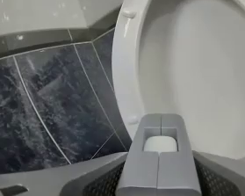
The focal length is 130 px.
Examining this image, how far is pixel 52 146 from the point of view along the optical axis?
0.386m

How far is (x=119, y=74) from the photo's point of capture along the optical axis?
0.838 ft

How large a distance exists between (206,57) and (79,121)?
0.437 metres

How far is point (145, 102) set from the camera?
0.220m

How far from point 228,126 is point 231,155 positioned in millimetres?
55

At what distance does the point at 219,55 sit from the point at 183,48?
69 millimetres

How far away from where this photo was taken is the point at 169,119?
0.388 feet

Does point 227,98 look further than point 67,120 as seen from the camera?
No

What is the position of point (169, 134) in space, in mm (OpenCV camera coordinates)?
(37, 31, 104)

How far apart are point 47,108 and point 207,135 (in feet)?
1.400

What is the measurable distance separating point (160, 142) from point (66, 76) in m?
0.444

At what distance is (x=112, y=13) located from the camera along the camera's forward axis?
47.5cm

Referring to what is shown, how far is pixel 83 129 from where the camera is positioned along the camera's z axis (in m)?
0.482

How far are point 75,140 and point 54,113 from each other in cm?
10.9

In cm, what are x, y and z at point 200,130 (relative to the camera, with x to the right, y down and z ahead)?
(14.5, 6.7, 22.2)

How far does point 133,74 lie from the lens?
0.723 feet

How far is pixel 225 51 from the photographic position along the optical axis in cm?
16.5

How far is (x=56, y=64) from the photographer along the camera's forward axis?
44.3 centimetres

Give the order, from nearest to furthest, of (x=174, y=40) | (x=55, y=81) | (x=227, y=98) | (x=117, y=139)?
(x=227, y=98)
(x=174, y=40)
(x=55, y=81)
(x=117, y=139)

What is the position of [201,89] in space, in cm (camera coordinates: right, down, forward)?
(14.1, -1.3, 20.9)

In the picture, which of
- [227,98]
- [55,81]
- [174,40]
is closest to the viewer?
[227,98]

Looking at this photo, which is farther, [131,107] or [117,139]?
[117,139]

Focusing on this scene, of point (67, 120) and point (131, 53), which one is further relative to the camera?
point (67, 120)
